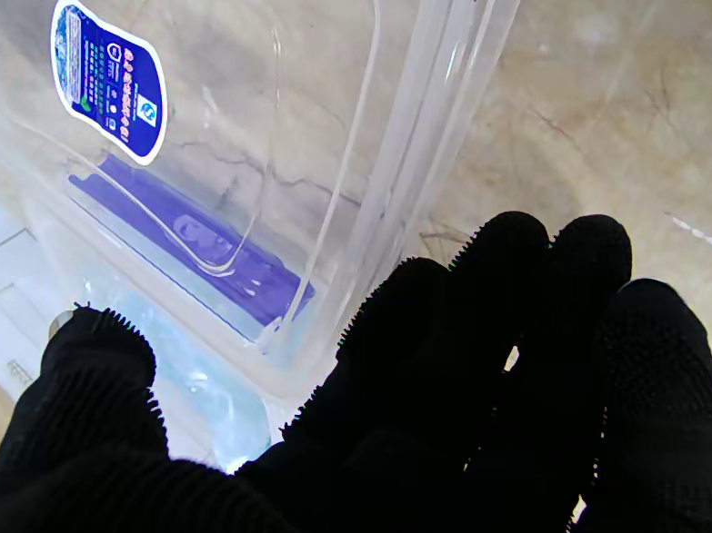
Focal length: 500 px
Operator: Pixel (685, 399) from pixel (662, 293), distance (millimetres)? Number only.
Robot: 20
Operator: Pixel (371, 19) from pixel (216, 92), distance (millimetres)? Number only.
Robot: 98
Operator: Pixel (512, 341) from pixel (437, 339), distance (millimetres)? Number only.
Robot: 17
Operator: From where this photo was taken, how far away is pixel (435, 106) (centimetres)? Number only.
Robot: 16.6
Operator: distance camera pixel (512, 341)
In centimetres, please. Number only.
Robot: 10.8
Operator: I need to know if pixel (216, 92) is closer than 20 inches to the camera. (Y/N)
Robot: Y.
